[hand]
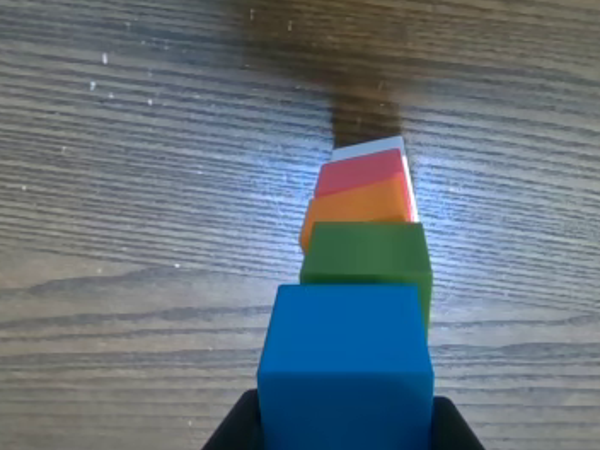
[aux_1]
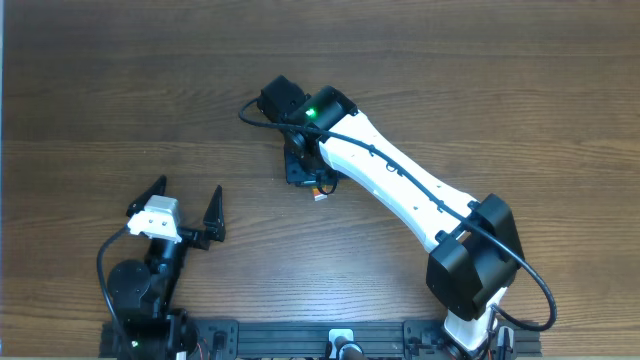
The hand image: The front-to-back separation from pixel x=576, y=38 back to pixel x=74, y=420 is 87 mm.
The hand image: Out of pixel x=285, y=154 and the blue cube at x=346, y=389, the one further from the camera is pixel x=285, y=154.
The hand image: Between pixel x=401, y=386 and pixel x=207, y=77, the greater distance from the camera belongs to pixel x=207, y=77.
